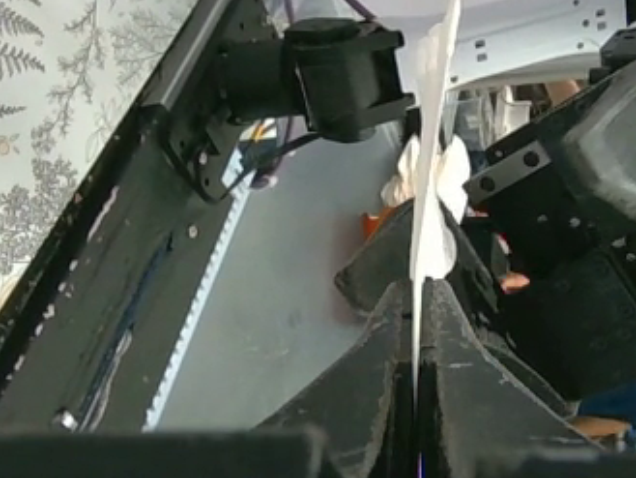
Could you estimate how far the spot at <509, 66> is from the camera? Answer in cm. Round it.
Depth: 55 cm.

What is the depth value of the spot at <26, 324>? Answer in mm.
It's 445 mm away.

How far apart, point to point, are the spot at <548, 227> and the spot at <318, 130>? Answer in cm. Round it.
Around 32 cm.

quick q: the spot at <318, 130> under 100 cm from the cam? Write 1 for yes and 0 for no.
1

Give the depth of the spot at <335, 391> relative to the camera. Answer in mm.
It's roughly 88 mm from the lens.

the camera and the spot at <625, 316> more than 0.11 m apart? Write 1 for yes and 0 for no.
1

